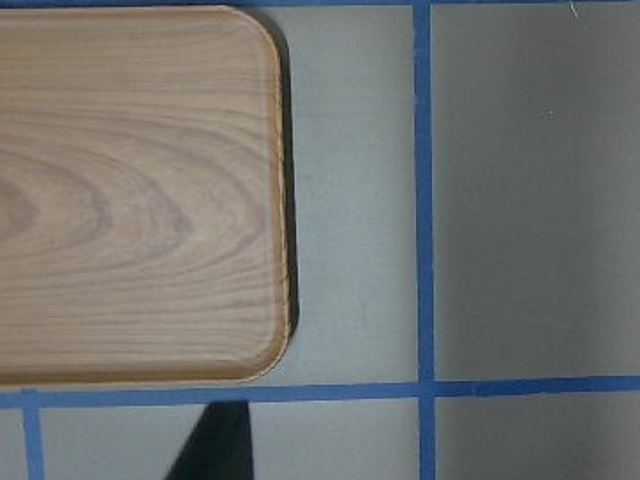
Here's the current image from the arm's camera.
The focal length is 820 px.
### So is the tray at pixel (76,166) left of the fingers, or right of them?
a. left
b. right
a

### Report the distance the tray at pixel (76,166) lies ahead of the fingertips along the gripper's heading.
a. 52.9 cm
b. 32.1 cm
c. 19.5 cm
b

